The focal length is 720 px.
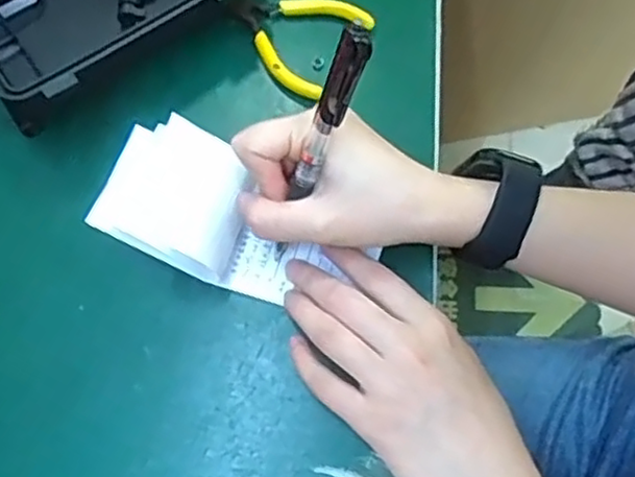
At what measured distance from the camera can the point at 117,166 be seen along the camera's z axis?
16.78 inches

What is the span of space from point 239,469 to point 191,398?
1.83 inches

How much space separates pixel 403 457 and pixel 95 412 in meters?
0.17

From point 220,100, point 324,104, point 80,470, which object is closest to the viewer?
point 324,104

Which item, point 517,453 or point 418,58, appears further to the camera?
point 418,58

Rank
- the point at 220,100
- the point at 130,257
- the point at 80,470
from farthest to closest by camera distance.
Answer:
1. the point at 220,100
2. the point at 130,257
3. the point at 80,470

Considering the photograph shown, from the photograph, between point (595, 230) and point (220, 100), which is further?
point (220, 100)

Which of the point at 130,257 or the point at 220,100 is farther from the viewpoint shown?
the point at 220,100

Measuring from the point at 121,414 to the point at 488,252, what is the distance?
8.62 inches

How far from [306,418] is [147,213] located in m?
0.15

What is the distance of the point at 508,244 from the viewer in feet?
1.27

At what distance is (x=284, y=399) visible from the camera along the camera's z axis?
1.268 feet

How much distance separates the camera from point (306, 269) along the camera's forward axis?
1.297 ft

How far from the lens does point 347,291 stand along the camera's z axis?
0.37m

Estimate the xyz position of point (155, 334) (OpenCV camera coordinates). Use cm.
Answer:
(-9.2, 5.5, 40.2)

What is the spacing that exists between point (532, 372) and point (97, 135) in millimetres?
346

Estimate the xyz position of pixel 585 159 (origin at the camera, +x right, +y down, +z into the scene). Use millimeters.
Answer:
(315, -92, 866)

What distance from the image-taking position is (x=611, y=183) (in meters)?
0.83

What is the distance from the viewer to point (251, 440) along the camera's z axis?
378mm

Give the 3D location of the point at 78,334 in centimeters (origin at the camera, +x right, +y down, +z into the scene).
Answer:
(-13.7, 5.5, 40.4)

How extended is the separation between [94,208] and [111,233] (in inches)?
0.75

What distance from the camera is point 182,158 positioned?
40.8 cm

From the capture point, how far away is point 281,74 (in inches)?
17.75
